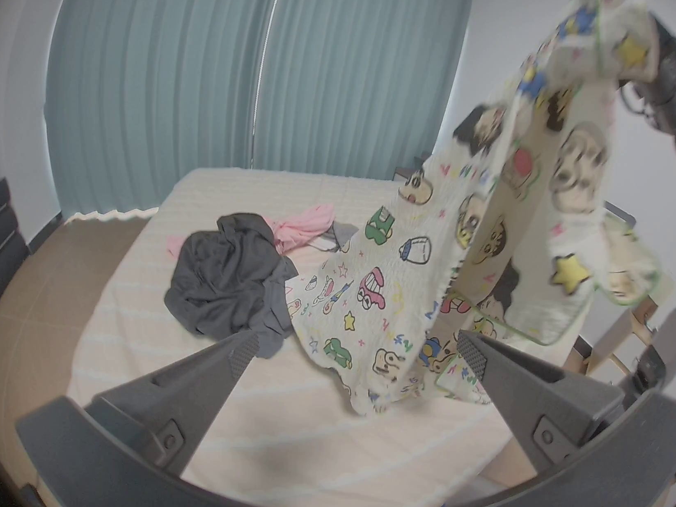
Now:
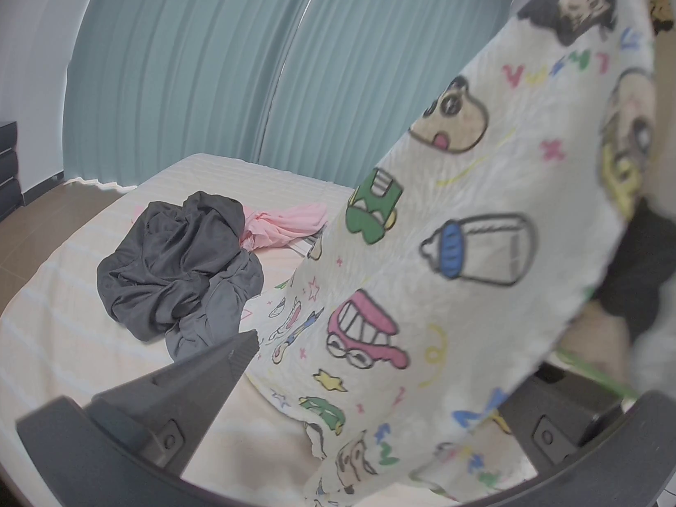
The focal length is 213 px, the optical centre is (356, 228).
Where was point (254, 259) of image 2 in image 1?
[288, 261]
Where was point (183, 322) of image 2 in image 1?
[252, 321]
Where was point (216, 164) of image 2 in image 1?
[217, 177]
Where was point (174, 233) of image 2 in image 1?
[224, 255]
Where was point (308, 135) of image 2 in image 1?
[295, 131]
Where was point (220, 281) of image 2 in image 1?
[270, 283]
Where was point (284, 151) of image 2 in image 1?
[274, 150]
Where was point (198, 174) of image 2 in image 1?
[205, 191]
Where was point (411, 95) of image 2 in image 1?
[387, 77]
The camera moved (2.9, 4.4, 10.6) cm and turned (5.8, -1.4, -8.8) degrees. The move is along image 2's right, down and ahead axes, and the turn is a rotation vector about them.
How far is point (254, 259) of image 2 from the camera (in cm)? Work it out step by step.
Match in image 1: (288, 261)
Lens distortion: too large to triangulate
Estimated depth ≈ 37.2 cm
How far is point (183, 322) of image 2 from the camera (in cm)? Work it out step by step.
Match in image 1: (252, 321)
Lens distortion: too large to triangulate
Estimated depth ≈ 21.9 cm
